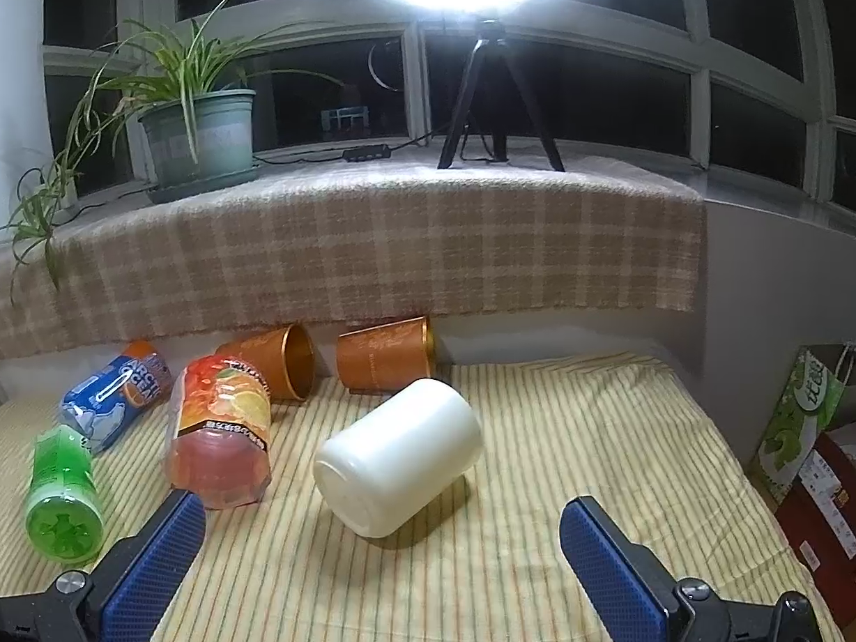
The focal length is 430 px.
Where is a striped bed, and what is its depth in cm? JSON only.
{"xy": [445, 636], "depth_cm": 20.2}
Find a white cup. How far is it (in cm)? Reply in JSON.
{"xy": [396, 455], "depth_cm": 24.5}
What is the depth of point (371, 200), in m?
0.35
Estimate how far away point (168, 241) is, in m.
0.36
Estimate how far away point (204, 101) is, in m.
0.38
